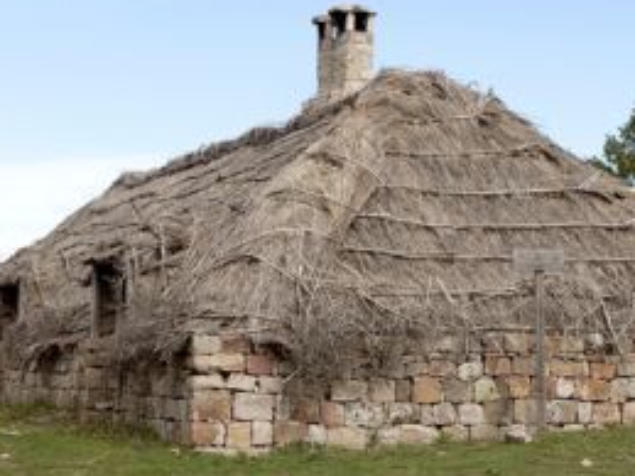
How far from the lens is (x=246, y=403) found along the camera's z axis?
1860 centimetres

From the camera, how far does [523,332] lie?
19868 millimetres

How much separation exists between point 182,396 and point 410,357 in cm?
300

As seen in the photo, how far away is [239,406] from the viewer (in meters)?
18.6

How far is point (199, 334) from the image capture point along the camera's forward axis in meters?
18.4

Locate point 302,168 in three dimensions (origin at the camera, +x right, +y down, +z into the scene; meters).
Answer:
(-0.20, -0.99, 21.04)

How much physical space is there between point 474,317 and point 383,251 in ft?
5.15

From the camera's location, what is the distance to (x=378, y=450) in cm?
1872

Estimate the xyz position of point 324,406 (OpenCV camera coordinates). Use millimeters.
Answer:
(99, 2161, 18990)

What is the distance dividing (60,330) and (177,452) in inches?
242

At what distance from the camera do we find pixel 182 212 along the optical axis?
23756 mm

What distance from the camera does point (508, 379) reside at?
19.8m

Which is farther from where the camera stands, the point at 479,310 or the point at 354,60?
the point at 354,60

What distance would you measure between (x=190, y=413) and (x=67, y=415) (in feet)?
17.4

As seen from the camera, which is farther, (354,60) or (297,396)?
(354,60)

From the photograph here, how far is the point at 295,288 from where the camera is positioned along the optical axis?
1909 centimetres

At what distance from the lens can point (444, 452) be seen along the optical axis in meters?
18.3

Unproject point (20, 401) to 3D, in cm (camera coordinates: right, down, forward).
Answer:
(-512, 282, 2582)

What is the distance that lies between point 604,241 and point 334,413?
519 cm

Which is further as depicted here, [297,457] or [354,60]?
[354,60]

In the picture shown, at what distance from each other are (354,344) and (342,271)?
1253 millimetres
